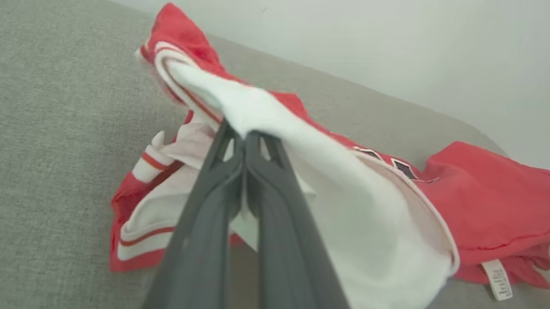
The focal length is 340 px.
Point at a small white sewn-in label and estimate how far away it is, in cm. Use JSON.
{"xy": [501, 286], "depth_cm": 28.3}
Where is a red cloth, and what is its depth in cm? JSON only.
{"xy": [513, 207], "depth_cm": 30.0}
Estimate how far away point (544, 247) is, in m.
0.310
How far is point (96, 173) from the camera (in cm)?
20.3
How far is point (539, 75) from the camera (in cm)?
77.3
